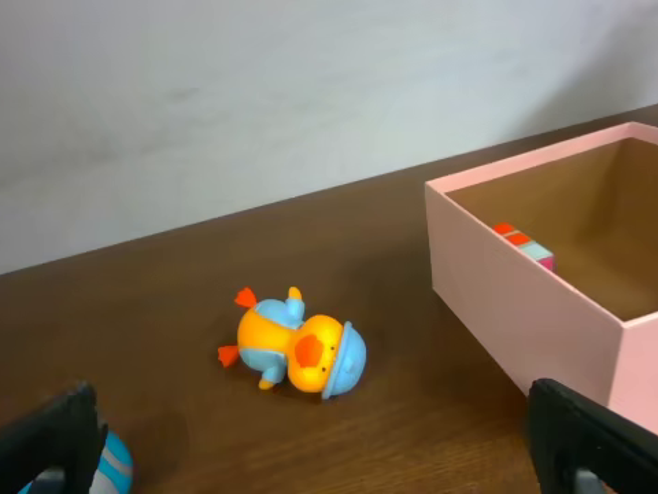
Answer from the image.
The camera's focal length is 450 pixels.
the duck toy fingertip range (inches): 8
